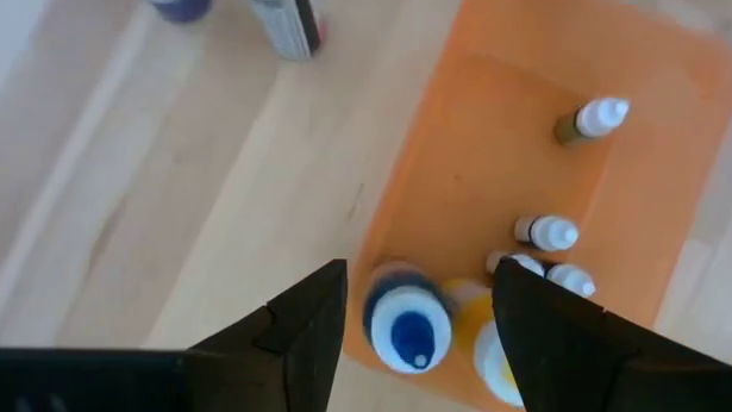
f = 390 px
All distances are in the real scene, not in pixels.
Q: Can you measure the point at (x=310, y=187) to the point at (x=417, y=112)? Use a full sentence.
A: The distance from the point at (x=310, y=187) to the point at (x=417, y=112) is 3.0 inches.
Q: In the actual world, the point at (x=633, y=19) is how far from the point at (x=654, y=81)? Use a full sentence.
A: The real-world distance between the point at (x=633, y=19) and the point at (x=654, y=81) is approximately 1.6 inches.
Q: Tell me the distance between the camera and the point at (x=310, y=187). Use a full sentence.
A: The distance from the camera to the point at (x=310, y=187) is 8.9 inches.
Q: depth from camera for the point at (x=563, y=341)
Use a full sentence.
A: The distance between the lens and the point at (x=563, y=341) is 2.7 inches.
